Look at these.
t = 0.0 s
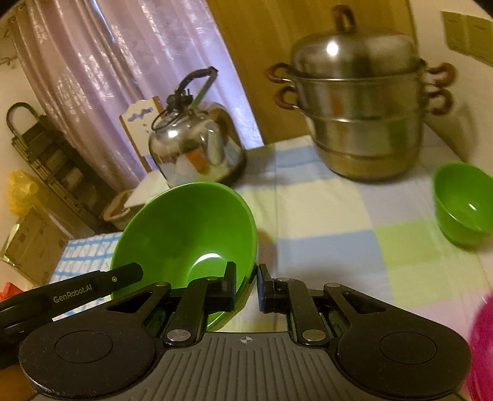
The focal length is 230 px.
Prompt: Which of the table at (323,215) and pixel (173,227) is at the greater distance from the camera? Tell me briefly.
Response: The table at (323,215) is farther.

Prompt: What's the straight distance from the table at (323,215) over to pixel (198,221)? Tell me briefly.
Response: Somewhere around 268 mm.

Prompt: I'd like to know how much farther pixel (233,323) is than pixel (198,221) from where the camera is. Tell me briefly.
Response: Close to 111 mm.

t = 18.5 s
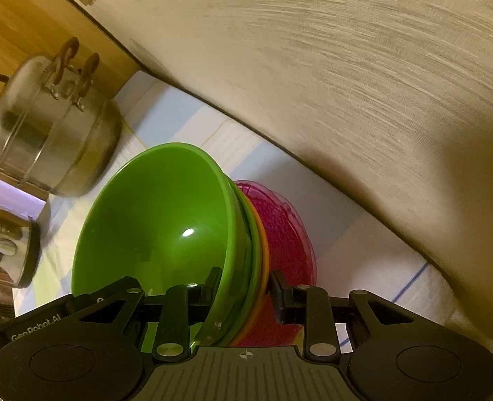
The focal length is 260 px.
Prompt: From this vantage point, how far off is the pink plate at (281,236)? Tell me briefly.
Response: I'd estimate 195 mm.

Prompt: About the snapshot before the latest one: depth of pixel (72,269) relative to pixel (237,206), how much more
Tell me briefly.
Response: 897 mm.

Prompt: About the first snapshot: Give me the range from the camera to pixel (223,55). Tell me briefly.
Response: Roughly 1150 mm from the viewpoint.

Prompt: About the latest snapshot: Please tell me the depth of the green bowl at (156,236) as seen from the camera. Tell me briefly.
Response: Approximately 193 mm.

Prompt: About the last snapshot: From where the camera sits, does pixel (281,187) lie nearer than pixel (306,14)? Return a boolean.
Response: false

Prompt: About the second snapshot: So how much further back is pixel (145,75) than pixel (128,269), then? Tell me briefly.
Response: Close to 390 mm.

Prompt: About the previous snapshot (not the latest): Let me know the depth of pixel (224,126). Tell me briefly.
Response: Maybe 495 mm.

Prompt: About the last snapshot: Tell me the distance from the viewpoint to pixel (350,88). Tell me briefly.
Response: Close to 109 mm.

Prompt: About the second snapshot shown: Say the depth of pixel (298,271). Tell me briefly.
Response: About 177 mm.

